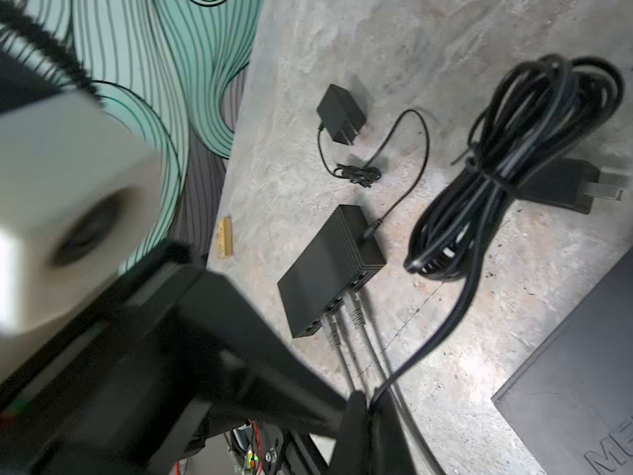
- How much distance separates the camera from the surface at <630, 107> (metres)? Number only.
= 0.164
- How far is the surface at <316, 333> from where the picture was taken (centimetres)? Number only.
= 40.0
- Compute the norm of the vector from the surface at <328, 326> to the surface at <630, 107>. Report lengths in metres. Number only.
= 0.293
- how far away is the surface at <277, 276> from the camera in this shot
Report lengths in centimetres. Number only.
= 47.7
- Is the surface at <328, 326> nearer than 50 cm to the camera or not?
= Yes.
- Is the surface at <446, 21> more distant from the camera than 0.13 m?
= Yes.
